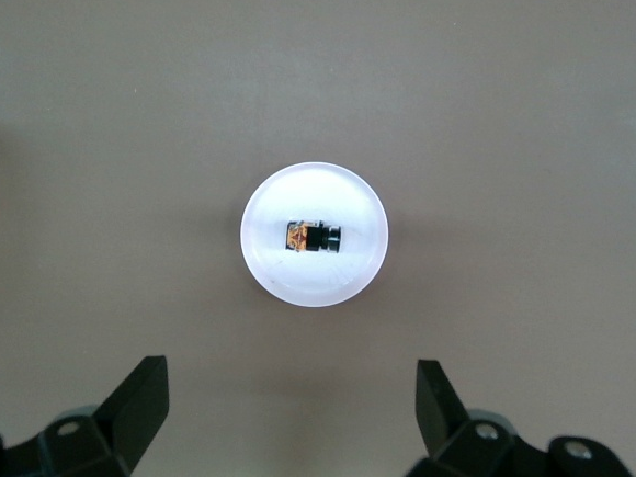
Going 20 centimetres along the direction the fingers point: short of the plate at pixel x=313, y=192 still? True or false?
true

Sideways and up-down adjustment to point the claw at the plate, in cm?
0 to the right, 4 up

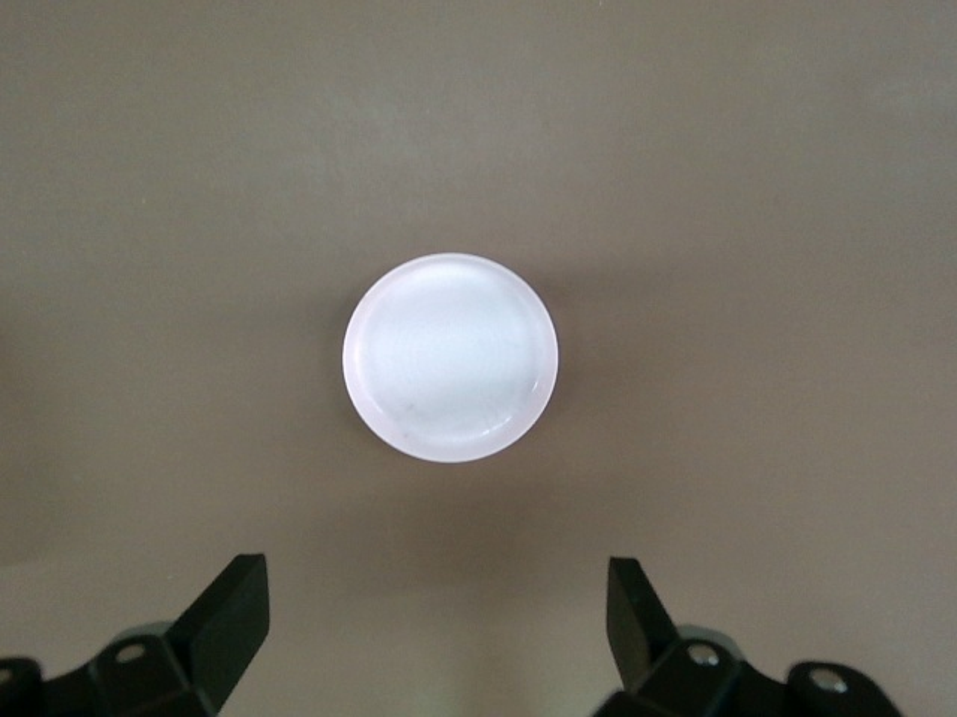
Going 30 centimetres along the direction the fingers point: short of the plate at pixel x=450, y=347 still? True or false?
true

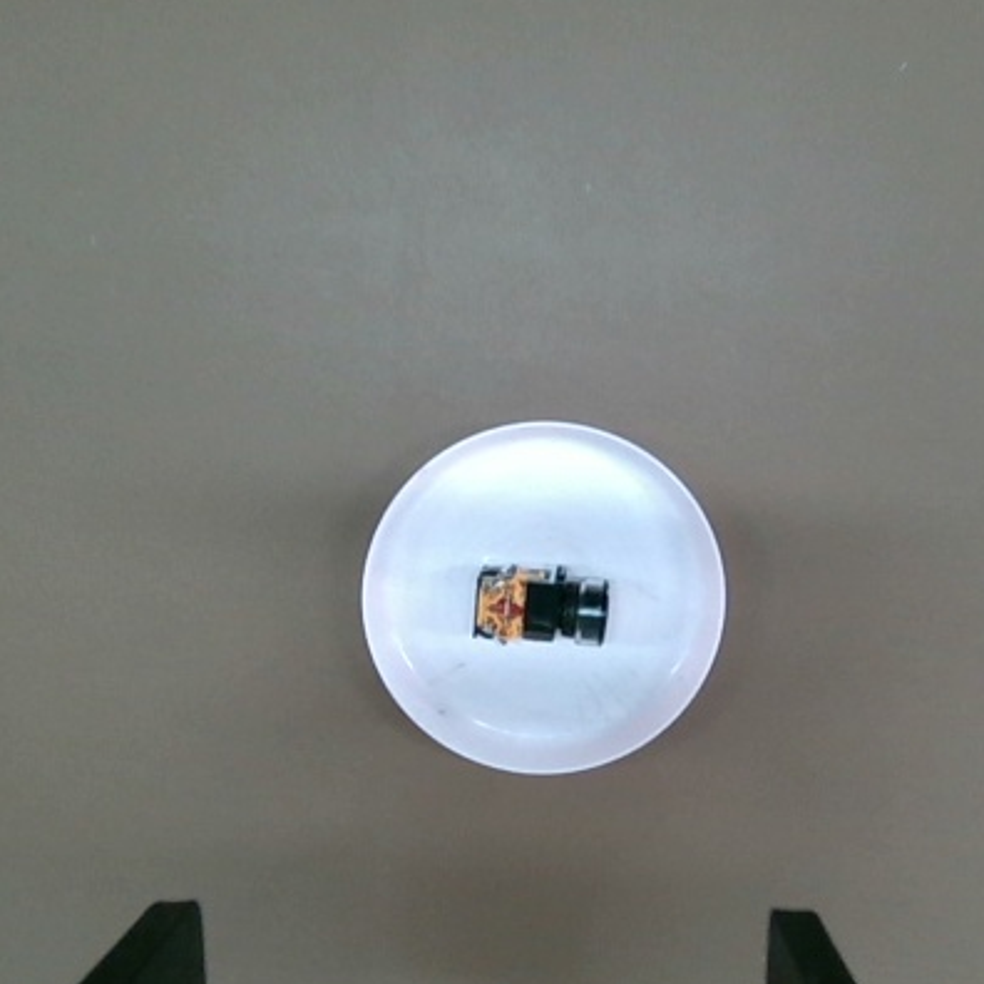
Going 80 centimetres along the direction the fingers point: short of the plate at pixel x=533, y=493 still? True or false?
false

